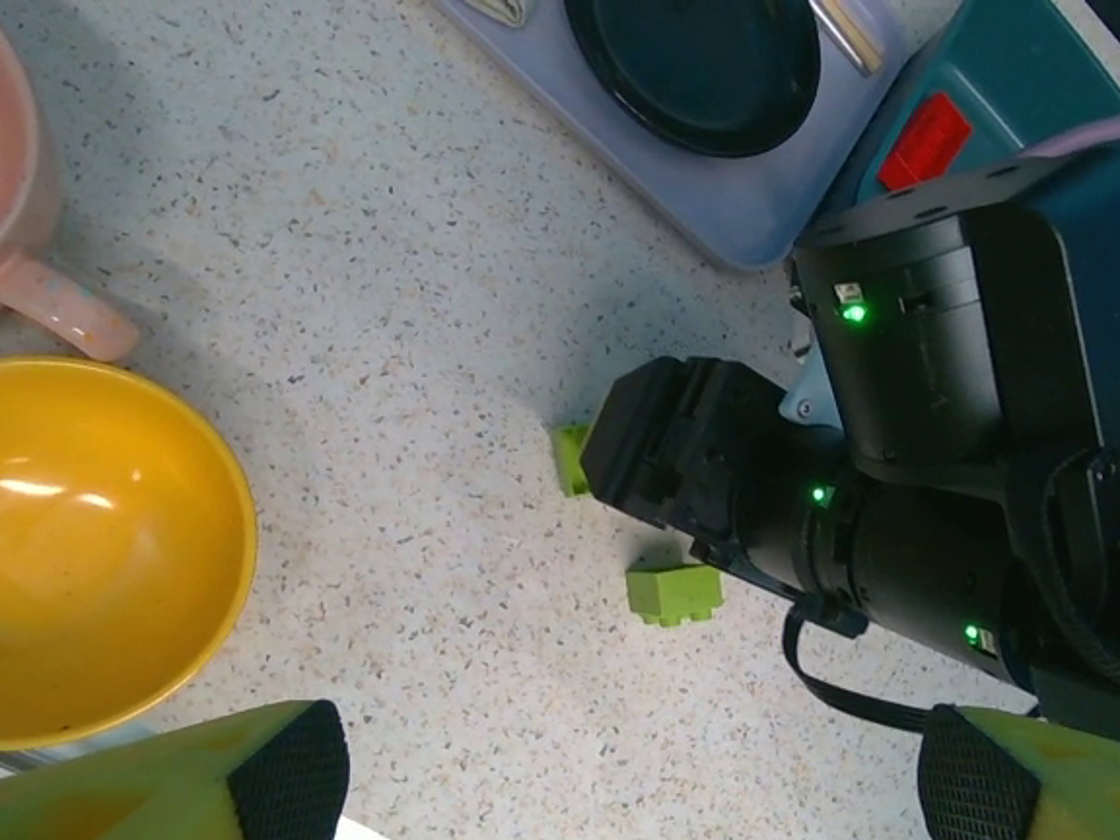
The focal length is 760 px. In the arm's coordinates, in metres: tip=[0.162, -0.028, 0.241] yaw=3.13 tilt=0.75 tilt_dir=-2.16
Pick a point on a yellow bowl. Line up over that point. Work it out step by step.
Yellow bowl: at (127, 506)
Spot straight below the gripper: (372, 619)
Gap right in the image ≈ -0.085 m
Gap up in the image ≈ 0.042 m
Image right, in the arm's axes = (cos(yaw), sin(yaw)) = (cos(3.13), sin(3.13)) = (-1.000, 0.012)
Image up, in the arm's axes = (-sin(yaw), cos(yaw)) = (-0.012, -1.000)
Move = gap right × image right + gap up × image up = -0.085 × (-1.000, 0.012) + 0.042 × (-0.012, -1.000) = (0.084, -0.043) m
Goal = tip + move = (0.162, -0.028) + (0.084, -0.043) = (0.246, -0.071) m
Distance to move = √(0.084² + (-0.043)²) = 0.094 m
Lined up already (within 0.02 m)? 0.094 ≥ 0.02, so no
